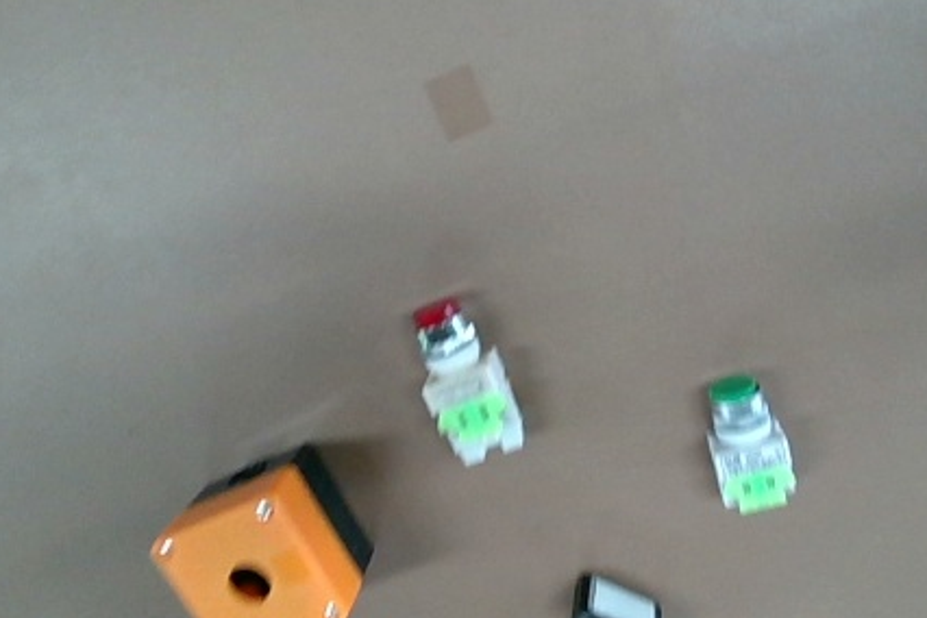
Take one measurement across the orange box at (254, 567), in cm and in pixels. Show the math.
True size ≈ 9.2 cm
Edge pixels: (185, 607), (349, 513)
Size in pixels = √((349 − 185)² + (607 − 513)²) = 189 px
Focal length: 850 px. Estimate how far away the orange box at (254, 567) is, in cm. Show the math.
Depth = focal length × true size / size in pixels = 850 × 9.2 / 189 = 41.4 cm
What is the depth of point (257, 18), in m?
0.39
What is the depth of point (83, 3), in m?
0.39
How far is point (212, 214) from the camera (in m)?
0.42
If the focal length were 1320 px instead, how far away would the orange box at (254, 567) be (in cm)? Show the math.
Depth = focal length × true size / size in pixels = 1320 × 9.2 / 189 = 64.3 cm
